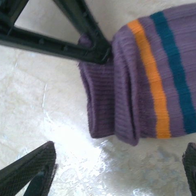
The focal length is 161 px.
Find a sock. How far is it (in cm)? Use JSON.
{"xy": [185, 69], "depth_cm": 11.7}
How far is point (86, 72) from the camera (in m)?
0.110
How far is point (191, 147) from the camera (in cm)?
9.0
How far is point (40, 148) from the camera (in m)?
0.085
